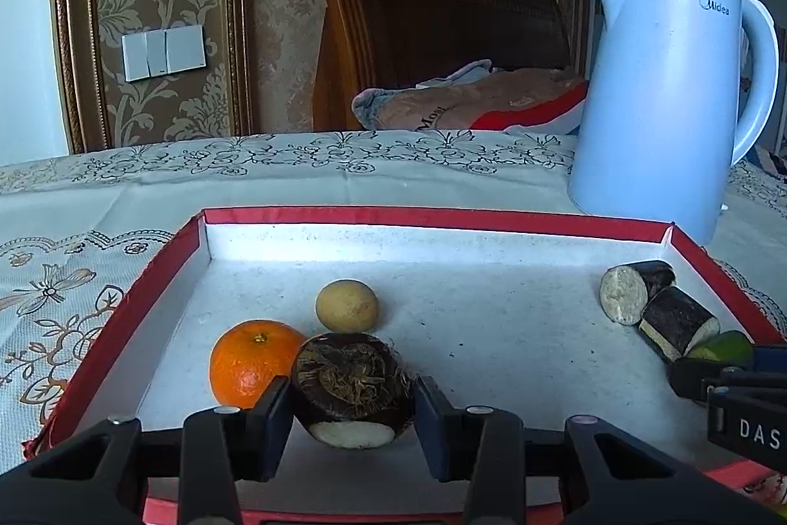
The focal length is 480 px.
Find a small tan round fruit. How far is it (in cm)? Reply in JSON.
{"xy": [344, 306], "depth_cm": 22.2}
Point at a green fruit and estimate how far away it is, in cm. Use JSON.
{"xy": [730, 347], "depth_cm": 16.7}
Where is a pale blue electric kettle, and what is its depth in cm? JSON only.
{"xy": [663, 135], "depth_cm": 30.7}
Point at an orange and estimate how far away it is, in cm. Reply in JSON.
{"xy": [252, 353], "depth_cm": 17.3}
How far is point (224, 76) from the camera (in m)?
0.93
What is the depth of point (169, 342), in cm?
22.7
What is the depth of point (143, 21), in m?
0.75
